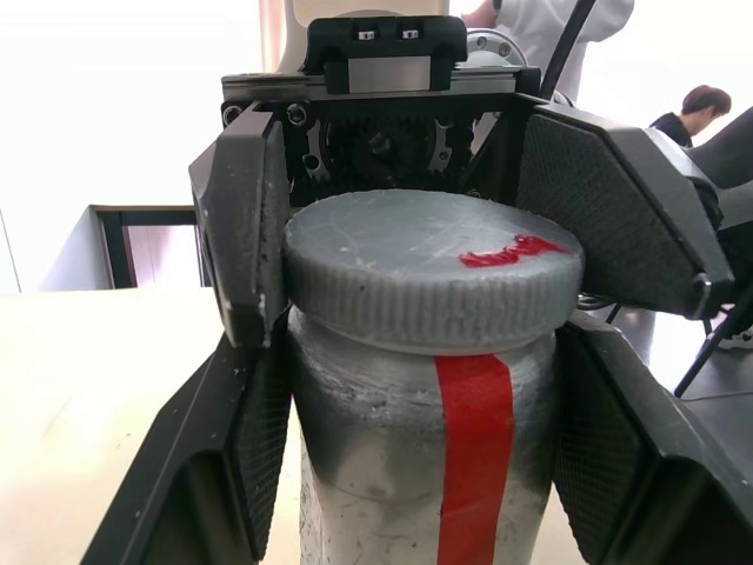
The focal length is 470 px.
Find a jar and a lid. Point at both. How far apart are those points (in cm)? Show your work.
Jar: pixel (437, 471), depth ~ 6.7 cm
Lid: pixel (428, 266), depth ~ 6.1 cm
Offset in the image plane ~ 3.0 cm
Depth offset = 6.7 - 6.1 = 0.6 cm
Total distance = sqrt(offset in the image plane**2 + depth offset**2) = sqrt(3.0**2 + 0.6**2) = 3.1 cm
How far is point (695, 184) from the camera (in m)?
0.067
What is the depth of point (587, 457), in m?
0.070
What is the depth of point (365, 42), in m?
0.107
